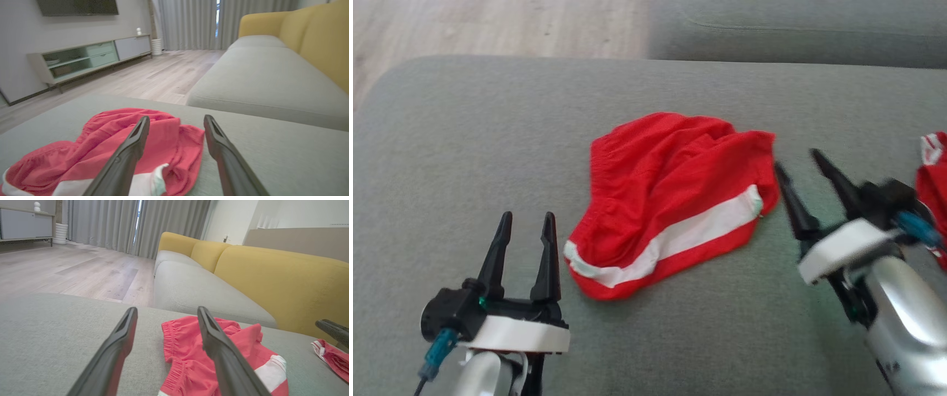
(1) How far is the garment at (190, 367) from me, looking through this camera?
Solution: 20.6 cm
(2) How far is the surface at (53, 263) from me, looking through this camera?
Solution: 164.2 cm
(3) How far is the yellow backrest at (284, 284) from me, looking through this camera?
Solution: 81.8 cm
